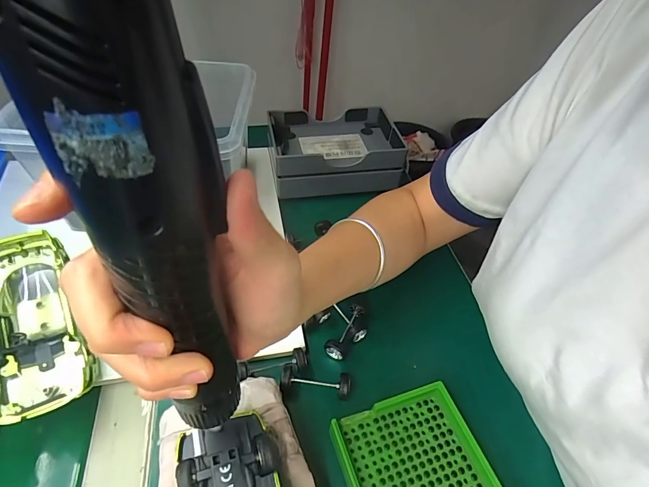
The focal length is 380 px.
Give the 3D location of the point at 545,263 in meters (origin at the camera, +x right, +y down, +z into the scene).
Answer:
(0.128, 0.012, 0.217)

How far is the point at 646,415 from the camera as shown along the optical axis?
0.171 m

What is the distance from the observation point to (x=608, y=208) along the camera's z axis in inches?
7.56

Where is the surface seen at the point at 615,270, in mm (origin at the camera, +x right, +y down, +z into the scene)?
(142, 13, 184)

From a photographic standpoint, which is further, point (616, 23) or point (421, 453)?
point (421, 453)

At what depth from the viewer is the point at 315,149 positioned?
0.459 m

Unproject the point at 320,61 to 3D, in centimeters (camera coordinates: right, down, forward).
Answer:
(-1.2, -47.6, 98.4)

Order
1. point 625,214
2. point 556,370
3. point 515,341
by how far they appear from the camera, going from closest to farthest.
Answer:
point 625,214
point 556,370
point 515,341

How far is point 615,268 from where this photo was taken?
0.184 m

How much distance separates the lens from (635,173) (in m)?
0.183

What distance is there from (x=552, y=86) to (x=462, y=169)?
7.5 centimetres

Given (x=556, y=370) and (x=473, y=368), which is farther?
(x=473, y=368)

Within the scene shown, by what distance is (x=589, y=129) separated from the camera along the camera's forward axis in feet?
0.680

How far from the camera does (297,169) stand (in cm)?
41.7

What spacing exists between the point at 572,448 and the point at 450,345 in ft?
0.440

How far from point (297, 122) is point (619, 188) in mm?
367

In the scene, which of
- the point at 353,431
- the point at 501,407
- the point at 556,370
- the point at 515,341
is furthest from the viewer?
the point at 501,407

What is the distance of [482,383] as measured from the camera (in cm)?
32.0

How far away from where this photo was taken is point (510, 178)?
0.257 meters

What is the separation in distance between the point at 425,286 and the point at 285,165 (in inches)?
7.70

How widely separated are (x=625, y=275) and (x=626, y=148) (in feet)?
0.206

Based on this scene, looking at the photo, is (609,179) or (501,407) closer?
(609,179)

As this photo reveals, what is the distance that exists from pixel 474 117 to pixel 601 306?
4.377ft
